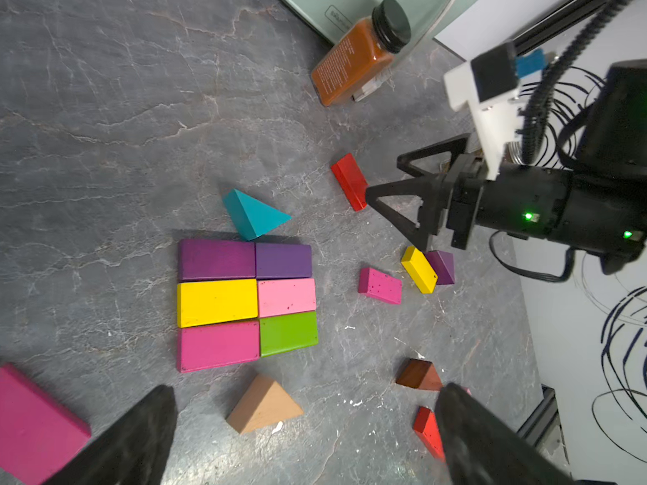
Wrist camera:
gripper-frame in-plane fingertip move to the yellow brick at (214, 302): 7 centimeters to the left; 5 centimeters down.
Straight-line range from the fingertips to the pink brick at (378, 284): 25 centimeters.
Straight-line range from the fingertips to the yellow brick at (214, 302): 14 centimeters.
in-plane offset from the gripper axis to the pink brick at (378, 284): 9 centimeters to the right; 10 centimeters down.
